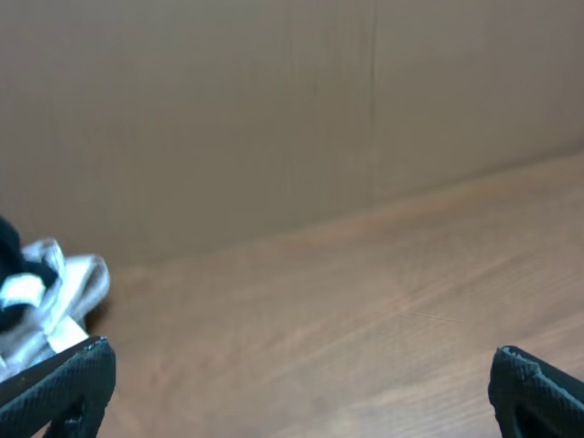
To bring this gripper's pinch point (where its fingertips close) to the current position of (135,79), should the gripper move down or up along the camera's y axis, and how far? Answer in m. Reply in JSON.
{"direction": "up", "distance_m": 0.216}

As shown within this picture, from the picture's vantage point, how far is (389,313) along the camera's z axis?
47.4 centimetres

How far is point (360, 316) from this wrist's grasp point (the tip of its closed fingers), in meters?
0.396

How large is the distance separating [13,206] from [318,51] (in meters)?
0.476

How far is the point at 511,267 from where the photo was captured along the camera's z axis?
519 mm

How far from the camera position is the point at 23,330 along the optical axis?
40.1 cm

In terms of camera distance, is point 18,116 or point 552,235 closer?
point 18,116

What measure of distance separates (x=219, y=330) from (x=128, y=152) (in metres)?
0.279

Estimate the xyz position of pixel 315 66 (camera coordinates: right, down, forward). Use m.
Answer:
(0.036, -0.228, 0.589)

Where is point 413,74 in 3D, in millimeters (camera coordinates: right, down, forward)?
(201, -239, 647)

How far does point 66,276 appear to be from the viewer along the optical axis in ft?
1.589

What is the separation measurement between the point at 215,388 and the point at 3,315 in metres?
0.214

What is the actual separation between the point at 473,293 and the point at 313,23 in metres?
0.426

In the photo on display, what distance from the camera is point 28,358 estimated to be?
1.286 feet

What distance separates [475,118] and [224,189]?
48.3 centimetres

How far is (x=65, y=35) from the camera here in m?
0.477

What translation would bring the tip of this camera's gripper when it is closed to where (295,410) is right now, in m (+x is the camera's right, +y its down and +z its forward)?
(0.001, 0.147, 0.276)

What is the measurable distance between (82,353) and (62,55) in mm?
516

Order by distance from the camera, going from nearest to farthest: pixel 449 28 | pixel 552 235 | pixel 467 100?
pixel 552 235 < pixel 449 28 < pixel 467 100

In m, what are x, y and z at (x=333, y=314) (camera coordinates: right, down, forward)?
(0.052, 0.118, 0.485)

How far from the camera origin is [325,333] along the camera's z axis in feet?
1.498

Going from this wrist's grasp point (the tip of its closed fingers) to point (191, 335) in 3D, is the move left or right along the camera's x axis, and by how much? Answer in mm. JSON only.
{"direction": "left", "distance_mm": 124}

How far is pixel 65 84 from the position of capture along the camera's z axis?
1.639 feet

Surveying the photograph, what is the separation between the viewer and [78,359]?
83mm

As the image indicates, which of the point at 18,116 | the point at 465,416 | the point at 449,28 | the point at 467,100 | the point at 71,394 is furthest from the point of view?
the point at 467,100

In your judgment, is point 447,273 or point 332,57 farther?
point 332,57

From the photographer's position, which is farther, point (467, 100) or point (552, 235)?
point (467, 100)
